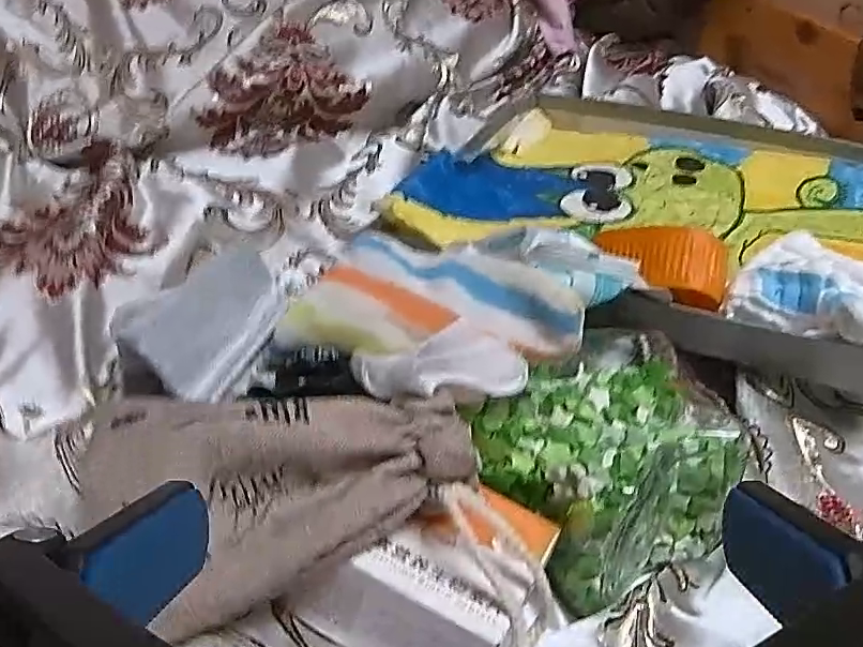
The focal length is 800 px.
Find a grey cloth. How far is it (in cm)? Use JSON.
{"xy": [206, 325], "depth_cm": 33.9}
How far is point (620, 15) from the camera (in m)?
0.931
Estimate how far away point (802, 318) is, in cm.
42.6
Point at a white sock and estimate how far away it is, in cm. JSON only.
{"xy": [447, 373], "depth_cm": 29.3}
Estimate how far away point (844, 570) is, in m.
0.094
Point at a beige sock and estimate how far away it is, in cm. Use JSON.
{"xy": [286, 491], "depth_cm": 26.3}
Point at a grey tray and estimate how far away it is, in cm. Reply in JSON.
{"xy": [832, 357], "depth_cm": 41.1}
